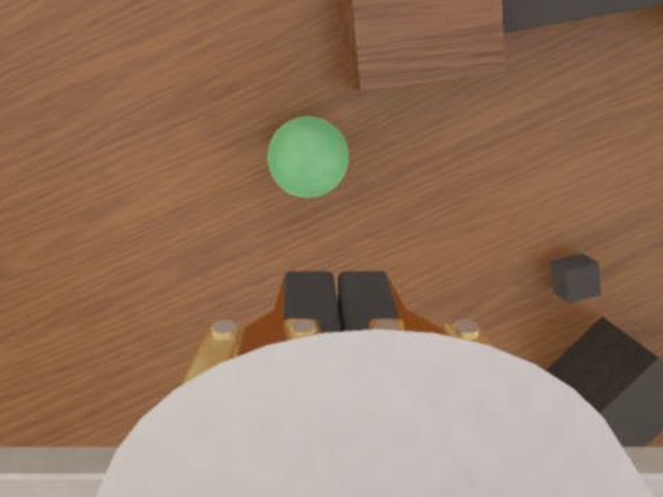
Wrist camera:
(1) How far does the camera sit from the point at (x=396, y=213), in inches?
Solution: 13.4 in
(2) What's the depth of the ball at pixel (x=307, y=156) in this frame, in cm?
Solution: 28.3 cm
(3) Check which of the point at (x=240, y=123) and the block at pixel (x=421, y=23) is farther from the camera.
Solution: The point at (x=240, y=123)
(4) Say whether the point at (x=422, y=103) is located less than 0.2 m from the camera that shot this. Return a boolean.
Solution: False
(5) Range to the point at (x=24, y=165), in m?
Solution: 0.304 m
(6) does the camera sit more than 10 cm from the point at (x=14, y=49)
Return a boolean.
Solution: True
